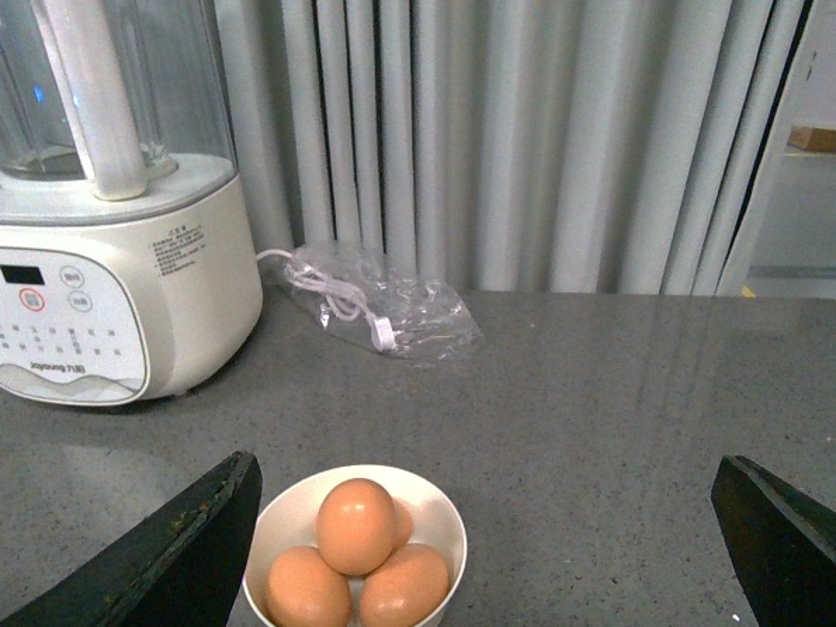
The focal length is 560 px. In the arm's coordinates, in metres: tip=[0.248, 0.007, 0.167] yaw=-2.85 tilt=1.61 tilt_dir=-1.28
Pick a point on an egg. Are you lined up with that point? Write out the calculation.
Egg: at (308, 596)
Where the gripper would land if lowered vertically: below the picture
Gap right in the picture ~ -0.075 m
Gap up in the picture ~ 0.109 m
Picture right, in the arm's axes = (cos(yaw), sin(yaw)) = (cos(-2.85), sin(-2.85)) = (-0.958, -0.287)
Picture up, in the arm's axes = (-sin(yaw), cos(yaw)) = (0.287, -0.958)
Move = gap right * picture right + gap up * picture up = -0.075 * (-0.958, -0.287) + 0.109 * (0.287, -0.958) = (0.103, -0.083) m
Goal = tip + move = (0.248, 0.007) + (0.103, -0.083) = (0.351, -0.076) m
Length of the move = sqrt(0.103**2 + (-0.083)**2) = 0.132 m
Lined up (within 0.02 m)? 0.132 >= 0.02, so no
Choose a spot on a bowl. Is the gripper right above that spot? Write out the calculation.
Bowl: at (285, 520)
Where the gripper would land if lowered vertically: below the picture
Gap right in the picture ~ -0.098 m
Gap up in the picture ~ 0.161 m
Picture right, in the arm's axes = (cos(yaw), sin(yaw)) = (cos(-2.85), sin(-2.85)) = (-0.958, -0.287)
Picture up, in the arm's axes = (-sin(yaw), cos(yaw)) = (0.287, -0.958)
Move = gap right * picture right + gap up * picture up = -0.098 * (-0.958, -0.287) + 0.161 * (0.287, -0.958) = (0.140, -0.126) m
Goal = tip + move = (0.248, 0.007) + (0.140, -0.126) = (0.388, -0.119) m
Length of the move = sqrt(0.140**2 + (-0.126)**2) = 0.188 m
Lined up (within 0.02 m)? 0.188 >= 0.02, so no
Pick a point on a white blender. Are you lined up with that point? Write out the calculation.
White blender: at (120, 277)
Where the gripper would land if lowered vertically: below the picture
Gap right in the picture ~ -0.228 m
Gap up in the picture ~ 0.287 m
Picture right, in the arm's axes = (cos(yaw), sin(yaw)) = (cos(-2.85), sin(-2.85)) = (-0.958, -0.287)
Picture up, in the arm's axes = (-sin(yaw), cos(yaw)) = (0.287, -0.958)
Move = gap right * picture right + gap up * picture up = -0.228 * (-0.958, -0.287) + 0.287 * (0.287, -0.958) = (0.301, -0.210) m
Goal = tip + move = (0.248, 0.007) + (0.301, -0.210) = (0.549, -0.203) m
Length of the move = sqrt(0.301**2 + (-0.210)**2) = 0.367 m
Lined up (within 0.02 m)? 0.367 >= 0.02, so no
